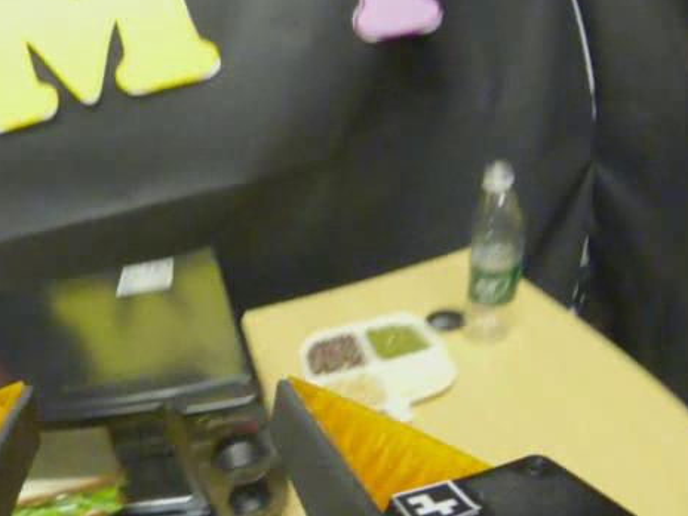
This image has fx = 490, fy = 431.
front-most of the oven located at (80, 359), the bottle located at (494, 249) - The oven.
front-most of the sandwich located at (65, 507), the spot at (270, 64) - The sandwich located at (65, 507).
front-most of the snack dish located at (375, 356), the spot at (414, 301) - The snack dish located at (375, 356).
